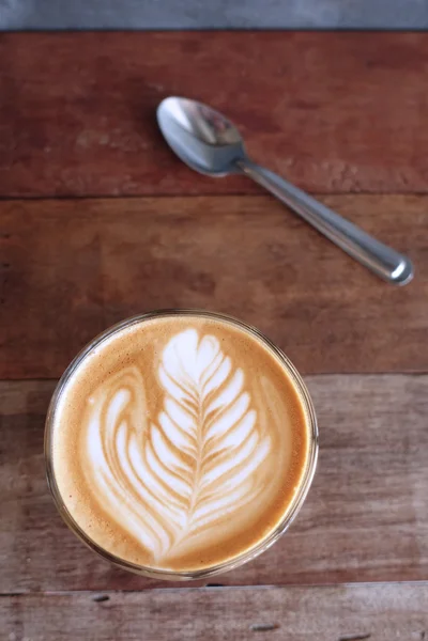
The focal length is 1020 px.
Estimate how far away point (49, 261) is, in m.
0.350
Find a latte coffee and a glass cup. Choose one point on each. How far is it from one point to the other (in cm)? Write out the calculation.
Latte coffee: at (181, 443), depth ≈ 31.4 cm
Glass cup: at (291, 505), depth ≈ 31.5 cm
Difference in the image plane ≈ 3.9 cm
Depth difference = 31.5 - 31.4 = 0.1 cm
Total distance = √(difference in the image plane² + depth difference²) = √(3.9² + 0.1²) = 3.9 cm
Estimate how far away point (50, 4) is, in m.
0.364
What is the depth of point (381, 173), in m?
0.358
